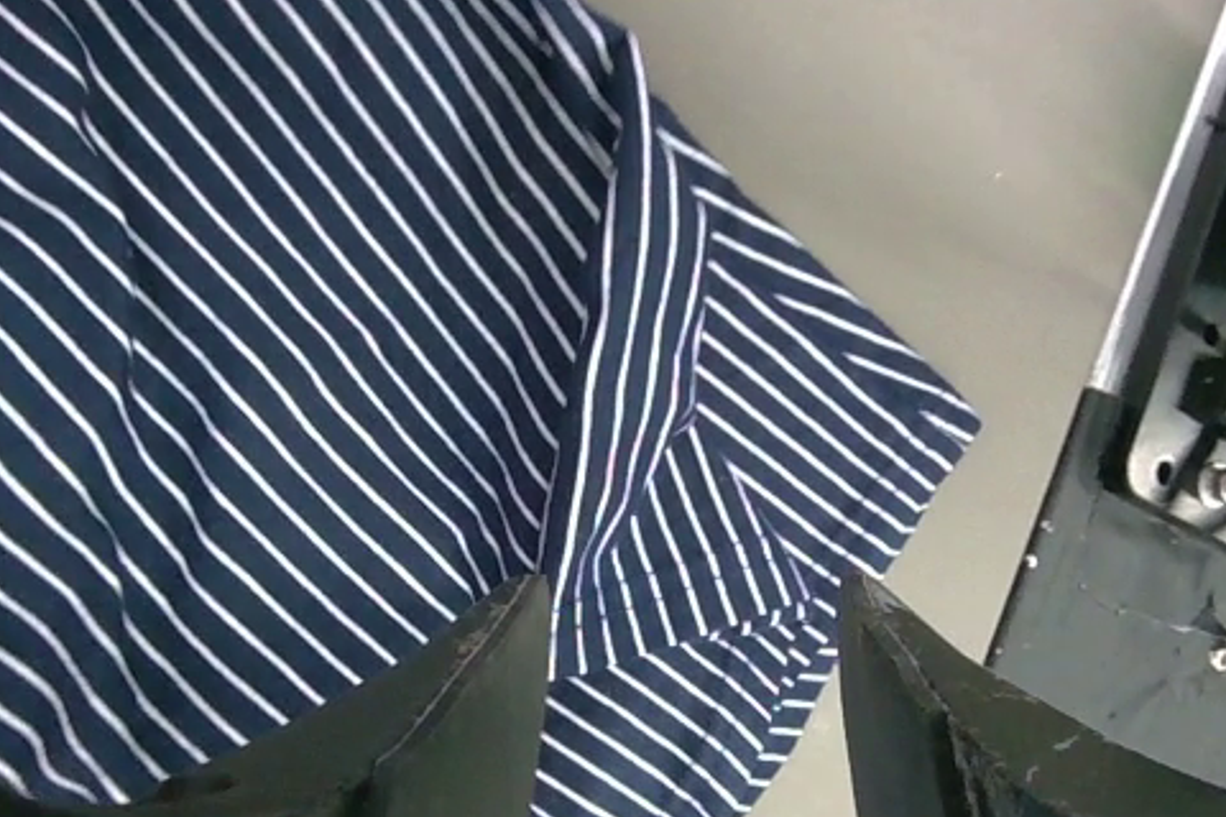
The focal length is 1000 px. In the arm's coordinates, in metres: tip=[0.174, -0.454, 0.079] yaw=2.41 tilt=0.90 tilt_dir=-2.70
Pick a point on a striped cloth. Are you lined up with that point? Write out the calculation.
Striped cloth: at (307, 294)
Spot straight below the gripper: (593, 564)
Error right in the image ≈ -0.048 m
Error up in the image ≈ 0.048 m
Image right, in the arm's axes = (cos(yaw), sin(yaw)) = (cos(2.41), sin(2.41)) = (-0.744, 0.668)
Image up, in the arm's axes = (-sin(yaw), cos(yaw)) = (-0.668, -0.744)
Move = error right · image right + error up · image up = -0.048 · (-0.744, 0.668) + 0.048 · (-0.668, -0.744) = (0.004, -0.068) m
New position = tip + move = (0.174, -0.454) + (0.004, -0.068) = (0.178, -0.522) m
Distance to move = √(0.004² + (-0.068)²) = 0.068 m
Lined up (within 0.02 m)? 0.068 ≥ 0.02, so no
